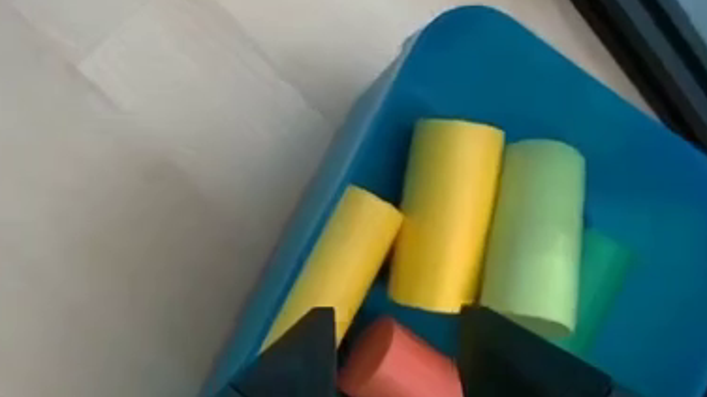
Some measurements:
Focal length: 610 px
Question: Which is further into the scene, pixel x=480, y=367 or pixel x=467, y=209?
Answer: I think pixel x=467, y=209.

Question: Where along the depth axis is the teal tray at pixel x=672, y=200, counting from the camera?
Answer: The teal tray at pixel x=672, y=200 sits about 20.2 cm away.

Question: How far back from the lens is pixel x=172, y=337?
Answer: It's about 20.2 cm away.

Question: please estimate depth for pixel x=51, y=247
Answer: Roughly 19.1 cm.

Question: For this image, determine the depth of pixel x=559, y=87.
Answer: Roughly 17.6 cm.

